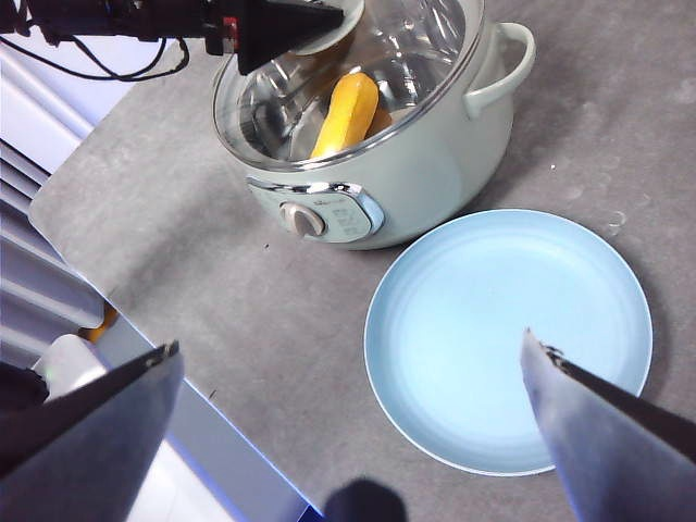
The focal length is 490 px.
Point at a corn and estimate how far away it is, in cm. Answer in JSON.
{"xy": [346, 112], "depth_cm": 44.4}
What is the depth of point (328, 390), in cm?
40.6
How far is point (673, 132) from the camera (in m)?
0.396
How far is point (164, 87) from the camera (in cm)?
76.7
